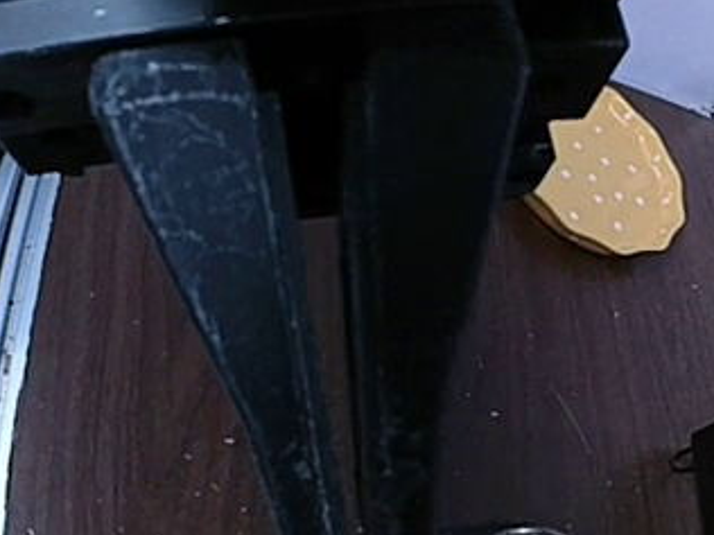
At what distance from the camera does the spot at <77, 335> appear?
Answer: 40.4 cm
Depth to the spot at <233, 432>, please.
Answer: 41.1 cm
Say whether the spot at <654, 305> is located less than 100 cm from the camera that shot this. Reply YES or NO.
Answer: YES
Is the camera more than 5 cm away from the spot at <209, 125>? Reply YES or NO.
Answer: YES
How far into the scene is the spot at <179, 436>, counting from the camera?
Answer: 39.8 cm
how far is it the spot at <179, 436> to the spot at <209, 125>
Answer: 34.2 cm
